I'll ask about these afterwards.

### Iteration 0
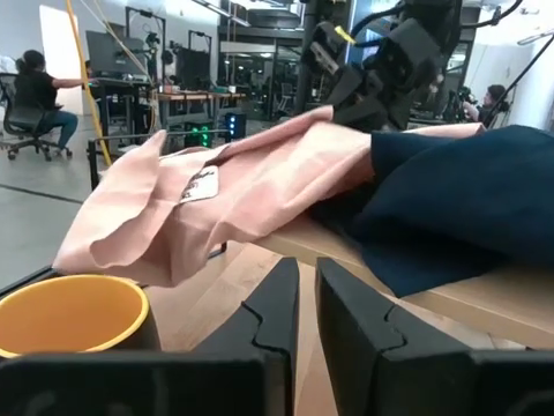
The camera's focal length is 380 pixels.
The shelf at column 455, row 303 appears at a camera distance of 0.213 meters.
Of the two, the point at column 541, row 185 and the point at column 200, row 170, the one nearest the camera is the point at column 541, row 185.
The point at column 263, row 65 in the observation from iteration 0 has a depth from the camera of 4.296 meters.
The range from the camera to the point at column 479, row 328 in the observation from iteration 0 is 0.208 meters.

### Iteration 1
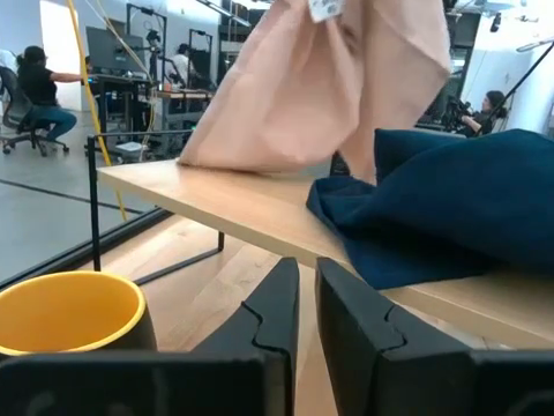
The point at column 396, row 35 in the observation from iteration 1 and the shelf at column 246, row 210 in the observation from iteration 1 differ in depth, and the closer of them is the shelf at column 246, row 210 in the observation from iteration 1.
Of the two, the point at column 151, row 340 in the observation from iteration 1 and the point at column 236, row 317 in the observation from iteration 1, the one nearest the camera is the point at column 236, row 317 in the observation from iteration 1.
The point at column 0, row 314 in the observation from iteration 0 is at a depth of 0.212 meters.
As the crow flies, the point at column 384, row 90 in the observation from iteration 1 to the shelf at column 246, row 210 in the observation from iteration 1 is 0.206 meters.
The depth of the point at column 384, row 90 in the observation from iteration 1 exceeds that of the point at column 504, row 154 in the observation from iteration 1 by 0.208 meters.
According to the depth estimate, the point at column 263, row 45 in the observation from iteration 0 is 4.255 meters from the camera.
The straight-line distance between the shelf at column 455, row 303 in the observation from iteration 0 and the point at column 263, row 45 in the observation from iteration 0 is 4.474 meters.
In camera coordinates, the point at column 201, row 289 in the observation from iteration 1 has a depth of 0.450 meters.
